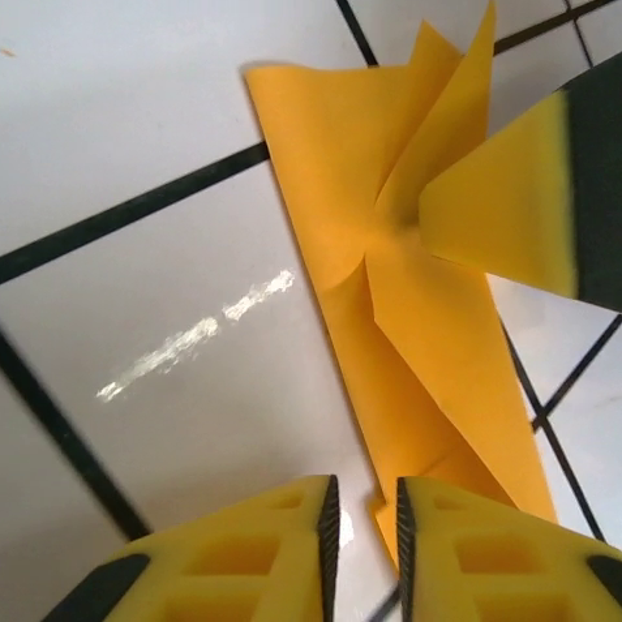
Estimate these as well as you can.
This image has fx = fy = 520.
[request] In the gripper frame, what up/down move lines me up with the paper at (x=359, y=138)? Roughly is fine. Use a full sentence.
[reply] The up/down offset of the paper at (x=359, y=138) from the tool axis, in the tool frame, is 5cm up.
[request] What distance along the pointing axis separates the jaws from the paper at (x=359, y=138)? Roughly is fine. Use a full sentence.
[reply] Projected onto the approach axis, the distance from the fingertips to the paper at (x=359, y=138) comes to 6cm.
